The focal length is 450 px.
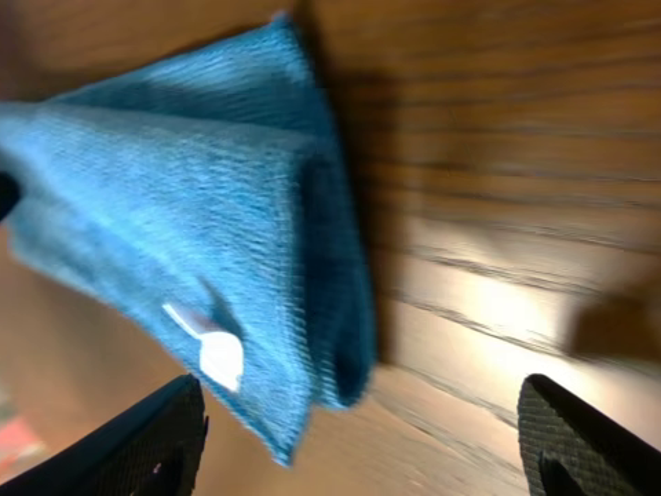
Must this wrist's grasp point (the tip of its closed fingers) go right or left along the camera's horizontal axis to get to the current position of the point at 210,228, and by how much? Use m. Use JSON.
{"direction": "left", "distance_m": 0.038}

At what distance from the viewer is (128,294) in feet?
0.691

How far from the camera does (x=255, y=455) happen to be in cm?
22.6

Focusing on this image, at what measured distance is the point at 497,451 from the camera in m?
0.122

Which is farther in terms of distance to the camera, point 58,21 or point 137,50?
point 58,21

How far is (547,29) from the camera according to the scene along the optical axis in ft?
0.256

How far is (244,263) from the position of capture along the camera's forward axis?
4.70 inches

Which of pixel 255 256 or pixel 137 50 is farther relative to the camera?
pixel 137 50

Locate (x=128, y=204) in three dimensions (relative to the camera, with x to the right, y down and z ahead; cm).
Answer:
(-6.9, -1.5, 15.7)

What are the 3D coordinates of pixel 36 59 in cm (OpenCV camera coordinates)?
(-14.3, -9.2, 22.3)

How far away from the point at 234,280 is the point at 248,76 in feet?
0.186

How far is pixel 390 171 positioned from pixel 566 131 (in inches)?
1.66

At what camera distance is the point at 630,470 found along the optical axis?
57mm

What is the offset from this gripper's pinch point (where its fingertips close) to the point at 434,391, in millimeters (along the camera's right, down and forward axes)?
(25, 8, 35)

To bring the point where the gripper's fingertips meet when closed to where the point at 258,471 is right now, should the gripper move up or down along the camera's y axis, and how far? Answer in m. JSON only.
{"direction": "down", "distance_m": 0.082}

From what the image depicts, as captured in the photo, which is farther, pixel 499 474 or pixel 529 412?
pixel 499 474

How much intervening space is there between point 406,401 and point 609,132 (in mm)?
96

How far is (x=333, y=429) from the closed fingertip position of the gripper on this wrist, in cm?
8.5

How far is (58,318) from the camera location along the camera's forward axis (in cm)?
38.4

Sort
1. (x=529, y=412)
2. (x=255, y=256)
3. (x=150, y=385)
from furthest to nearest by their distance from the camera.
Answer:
(x=150, y=385), (x=255, y=256), (x=529, y=412)

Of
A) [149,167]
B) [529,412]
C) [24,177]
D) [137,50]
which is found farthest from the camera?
[24,177]

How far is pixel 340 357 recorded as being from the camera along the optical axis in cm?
12.8

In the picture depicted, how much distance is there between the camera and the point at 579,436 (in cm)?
6.8

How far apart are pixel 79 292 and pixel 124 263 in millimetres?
136

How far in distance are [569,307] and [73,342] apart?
0.392m

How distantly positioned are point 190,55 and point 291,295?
83mm

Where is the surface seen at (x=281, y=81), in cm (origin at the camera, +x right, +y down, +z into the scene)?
(-1.3, -4.4, 11.8)
